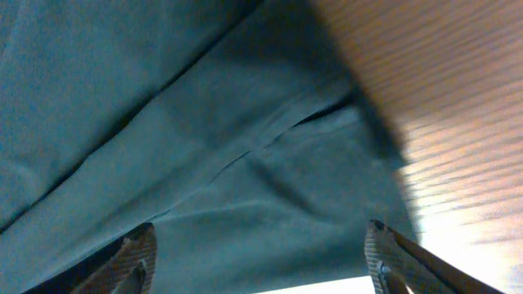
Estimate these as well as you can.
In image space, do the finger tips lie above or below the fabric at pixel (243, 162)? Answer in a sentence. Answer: In the picture, the finger tips are below the fabric at pixel (243, 162).
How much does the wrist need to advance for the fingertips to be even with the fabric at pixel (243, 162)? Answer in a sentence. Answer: Moving straight along its axis, the tool tip reaches the level of the fabric at pixel (243, 162) after 6.3 cm.
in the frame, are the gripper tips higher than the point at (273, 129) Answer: No.
